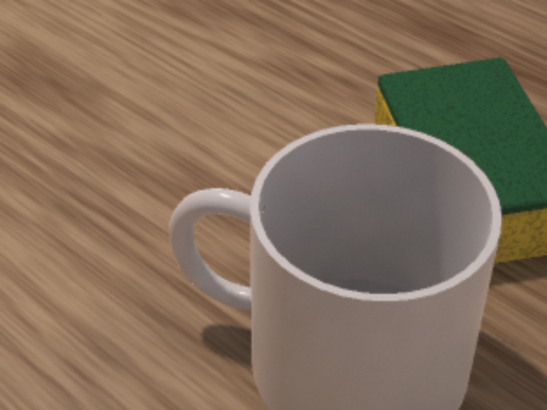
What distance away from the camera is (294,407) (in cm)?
43.6

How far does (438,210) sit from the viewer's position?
0.450 m

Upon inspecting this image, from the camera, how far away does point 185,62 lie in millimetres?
613

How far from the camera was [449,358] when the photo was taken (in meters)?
0.413

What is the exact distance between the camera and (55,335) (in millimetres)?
479

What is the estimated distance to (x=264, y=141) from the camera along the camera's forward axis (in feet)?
1.862

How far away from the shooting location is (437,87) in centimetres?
53.9
